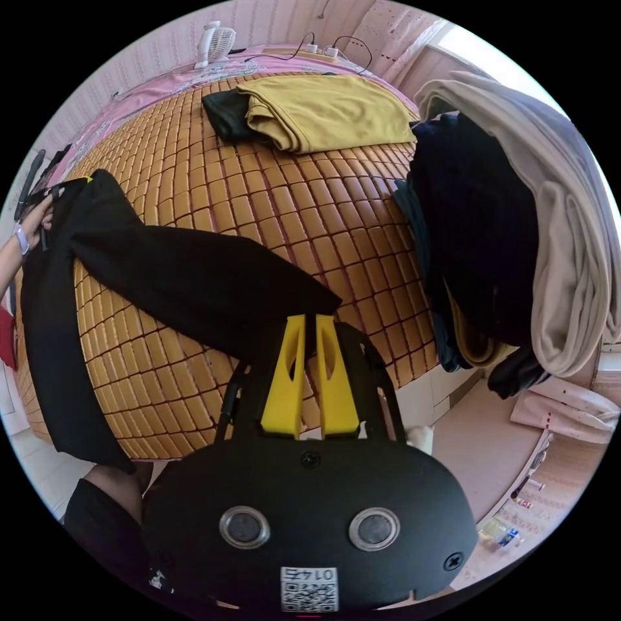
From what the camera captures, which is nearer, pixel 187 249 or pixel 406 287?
pixel 187 249

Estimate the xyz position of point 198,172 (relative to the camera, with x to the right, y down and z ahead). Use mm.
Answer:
(-175, -222, 194)

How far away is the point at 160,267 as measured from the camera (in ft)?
0.575

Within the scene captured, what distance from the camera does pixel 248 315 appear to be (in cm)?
19.6

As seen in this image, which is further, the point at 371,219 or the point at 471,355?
the point at 371,219

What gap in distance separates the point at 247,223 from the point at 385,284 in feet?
0.645

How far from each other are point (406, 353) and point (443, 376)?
116.6 cm

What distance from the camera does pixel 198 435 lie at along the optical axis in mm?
182

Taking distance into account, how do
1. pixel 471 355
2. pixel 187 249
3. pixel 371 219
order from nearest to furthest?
pixel 471 355
pixel 187 249
pixel 371 219

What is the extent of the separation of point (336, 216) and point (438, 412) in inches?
56.63

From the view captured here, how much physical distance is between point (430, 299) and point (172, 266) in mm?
352

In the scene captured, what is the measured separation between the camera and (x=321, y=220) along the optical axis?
0.714 ft

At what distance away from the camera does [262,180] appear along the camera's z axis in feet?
0.686

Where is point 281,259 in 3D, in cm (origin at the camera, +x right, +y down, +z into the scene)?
(-3.6, -6.6, 20.4)

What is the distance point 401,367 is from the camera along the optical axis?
0.742ft

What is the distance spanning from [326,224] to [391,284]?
11.6 centimetres

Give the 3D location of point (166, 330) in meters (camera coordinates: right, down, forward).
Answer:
(-0.181, 0.017, 0.182)

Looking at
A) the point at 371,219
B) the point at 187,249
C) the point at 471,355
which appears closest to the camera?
the point at 471,355

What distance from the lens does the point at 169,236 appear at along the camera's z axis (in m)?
0.177

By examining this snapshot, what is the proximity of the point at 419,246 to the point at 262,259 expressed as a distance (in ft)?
0.720

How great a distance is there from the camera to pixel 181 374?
18.4 cm

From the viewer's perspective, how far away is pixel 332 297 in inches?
8.39

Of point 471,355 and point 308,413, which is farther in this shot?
point 308,413
